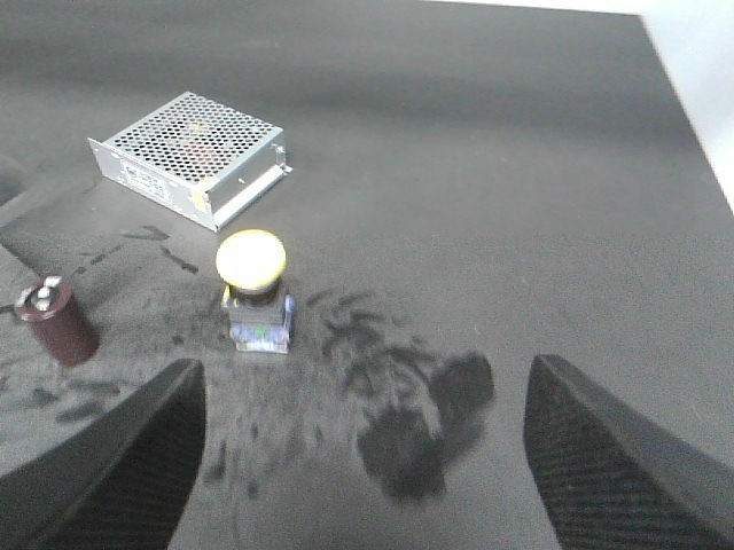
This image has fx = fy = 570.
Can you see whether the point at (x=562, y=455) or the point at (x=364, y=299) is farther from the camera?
The point at (x=364, y=299).
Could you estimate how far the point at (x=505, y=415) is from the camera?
Approximately 34.1cm.
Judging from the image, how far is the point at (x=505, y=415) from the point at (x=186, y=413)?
Approximately 27.0cm.
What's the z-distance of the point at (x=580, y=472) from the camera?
Approximately 9.6cm.
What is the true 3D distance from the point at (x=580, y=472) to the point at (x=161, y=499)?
Approximately 7.0cm.
